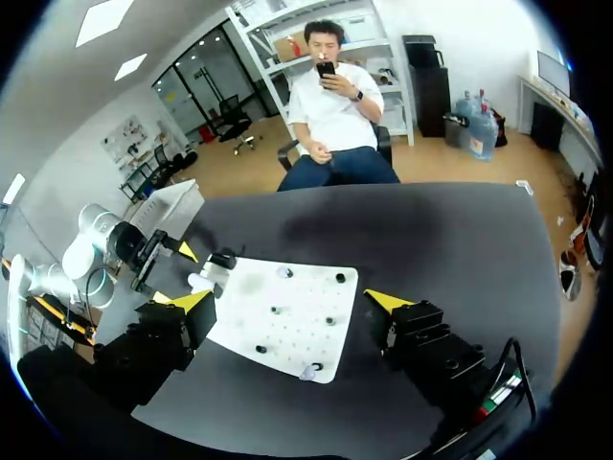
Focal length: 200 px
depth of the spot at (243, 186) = 214 centimetres
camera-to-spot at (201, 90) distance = 324 centimetres
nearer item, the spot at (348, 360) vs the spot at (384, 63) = the spot at (348, 360)
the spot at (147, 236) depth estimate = 64 centimetres
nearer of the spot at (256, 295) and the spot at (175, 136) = the spot at (256, 295)
